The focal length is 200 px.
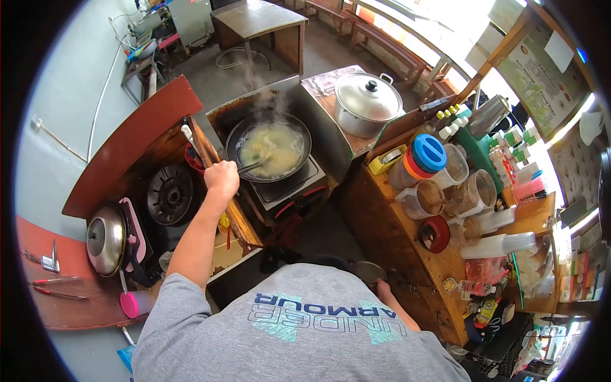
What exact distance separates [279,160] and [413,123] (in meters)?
0.546

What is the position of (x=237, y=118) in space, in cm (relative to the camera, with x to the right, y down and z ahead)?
(-30.5, -30.6, 67.9)

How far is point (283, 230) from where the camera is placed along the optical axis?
1090 millimetres

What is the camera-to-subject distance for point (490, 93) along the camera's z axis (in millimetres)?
1047

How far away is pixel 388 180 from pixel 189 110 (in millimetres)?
853

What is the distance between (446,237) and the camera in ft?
2.243

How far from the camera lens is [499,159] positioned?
0.579 meters

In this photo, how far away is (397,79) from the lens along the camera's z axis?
2064 mm

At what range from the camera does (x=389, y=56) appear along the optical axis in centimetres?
189.5

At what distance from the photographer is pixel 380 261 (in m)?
1.154

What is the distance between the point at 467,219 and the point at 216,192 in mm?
991

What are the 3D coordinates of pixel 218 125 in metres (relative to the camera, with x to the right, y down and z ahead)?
(-0.375, -0.278, 0.654)

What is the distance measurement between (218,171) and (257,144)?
0.346 metres

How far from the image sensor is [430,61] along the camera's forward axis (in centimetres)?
174.5

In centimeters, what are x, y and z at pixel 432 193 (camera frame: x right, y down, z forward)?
(48.2, -1.4, 70.4)

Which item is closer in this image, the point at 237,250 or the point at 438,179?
the point at 438,179

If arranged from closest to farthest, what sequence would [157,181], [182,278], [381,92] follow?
[182,278], [157,181], [381,92]

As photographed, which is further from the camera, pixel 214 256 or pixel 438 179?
pixel 214 256

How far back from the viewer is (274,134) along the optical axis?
75.1cm

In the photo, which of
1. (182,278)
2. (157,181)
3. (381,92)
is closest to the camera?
(182,278)

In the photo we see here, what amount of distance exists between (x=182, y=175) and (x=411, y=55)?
2.651 meters

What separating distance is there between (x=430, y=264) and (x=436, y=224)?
0.575ft

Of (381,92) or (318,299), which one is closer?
(318,299)
